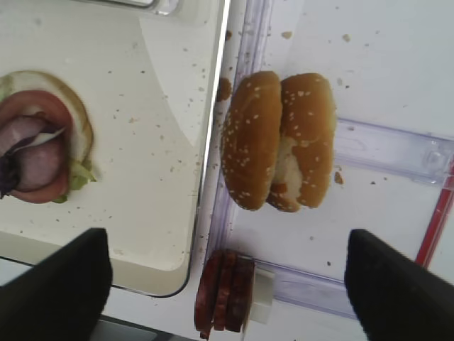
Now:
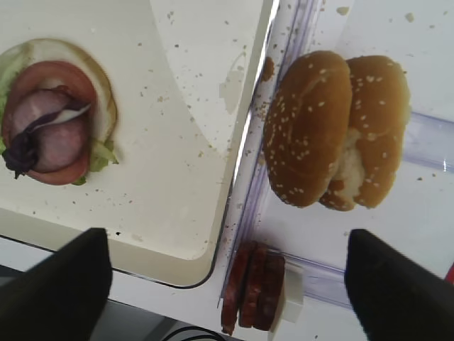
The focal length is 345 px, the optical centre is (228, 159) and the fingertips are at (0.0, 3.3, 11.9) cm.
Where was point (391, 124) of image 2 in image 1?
[320, 132]
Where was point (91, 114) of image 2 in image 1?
[68, 136]
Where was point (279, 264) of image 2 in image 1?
[248, 268]
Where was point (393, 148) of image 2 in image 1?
[324, 152]
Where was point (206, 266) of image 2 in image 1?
[182, 275]
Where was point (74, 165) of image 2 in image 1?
[53, 183]
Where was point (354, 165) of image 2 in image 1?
[293, 170]
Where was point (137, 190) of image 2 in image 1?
[115, 206]
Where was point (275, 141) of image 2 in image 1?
[225, 152]
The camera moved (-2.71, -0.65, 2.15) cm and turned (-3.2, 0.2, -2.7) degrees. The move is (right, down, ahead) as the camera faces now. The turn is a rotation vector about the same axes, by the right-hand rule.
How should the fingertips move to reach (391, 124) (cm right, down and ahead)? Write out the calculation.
In image 1: (320, 132)
Lens distortion: small
Without the rotation = (320, 132) rotated by (3.2, -0.2, 2.7) degrees = (321, 117)
Parallax in x = 321 - 391 = -70 px
Pixels from centre = 321 - 228 = 93 px
Depth = (focal length * move right - pixels from centre * move ahead) / parallax = (345 * (-2.71) - 93 * 2.15) / (-70) = (-934.95 - 199.95) / (-70) = -1134.9 / (-70) = 16.2 cm
Right of the camera = (x - centre x) * depth / focal length = (391 - 228) * 16.2 / 345 = 7.7 cm
Down from the camera = (y - centre y) * depth / focal length = (124 - 159) * 16.2 / 345 = -1.6 cm
Offset = (right, down, depth) - fingertips = (7.7, -1.6, 16.2) - (0.0, 3.3, 11.9) = (7.7, -4.9, 4.3) cm
Between the fingers? no
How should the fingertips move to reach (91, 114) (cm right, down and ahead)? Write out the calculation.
In image 1: (68, 136)
Lens distortion: small
Without the rotation = (68, 136) rotated by (3.2, -0.2, 2.7) degrees = (67, 109)
Parallax in x = 67 - 91 = -24 px
Pixels from centre = 67 - 228 = -161 px
Depth = (focal length * move right - pixels from centre * move ahead) / parallax = (345 * (-2.71) - (-161) * 2.15) / (-24) = (-934.95 - (-346.15)) / (-24) = -588.8 / (-24) = 24.5 cm
Right of the camera = (x - centre x) * depth / focal length = (91 - 228) * 24.5 / 345 = -9.7 cm
Down from the camera = (y - centre y) * depth / focal length = (114 - 159) * 24.5 / 345 = -3.2 cm
Offset = (right, down, depth) - fingertips = (-9.7, -3.2, 24.5) - (0.0, 3.3, 11.9) = (-9.7, -6.5, 12.6) cm
Between the fingers? no
